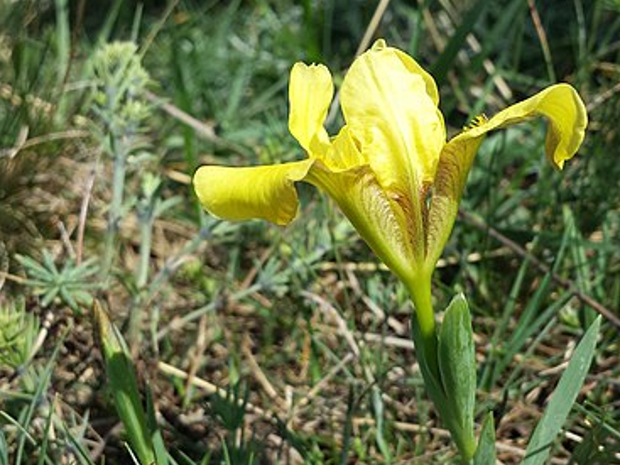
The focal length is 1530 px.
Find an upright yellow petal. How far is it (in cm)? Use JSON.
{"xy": [394, 119], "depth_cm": 24.0}
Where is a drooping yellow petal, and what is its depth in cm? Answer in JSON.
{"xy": [470, 141], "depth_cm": 23.8}
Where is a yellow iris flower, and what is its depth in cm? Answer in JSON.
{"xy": [382, 159], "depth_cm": 24.1}
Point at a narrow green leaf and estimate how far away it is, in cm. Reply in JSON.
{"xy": [541, 448], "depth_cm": 25.5}
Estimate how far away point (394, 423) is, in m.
0.308
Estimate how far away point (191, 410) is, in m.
0.321
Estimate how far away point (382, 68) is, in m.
0.242
